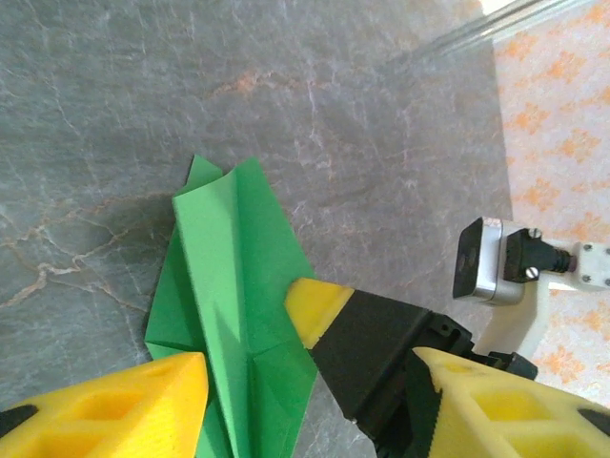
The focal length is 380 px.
Where is the green paper sheet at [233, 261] left-right relative to the gripper fingers, and how far? Report lengths in cm. Round it. Answer: That's 4 cm left.
How far ahead of your fingertips is the green paper sheet, counting only the way the gripper faces? Report lengths in cm. Round it. Answer: 10 cm along the approach axis.
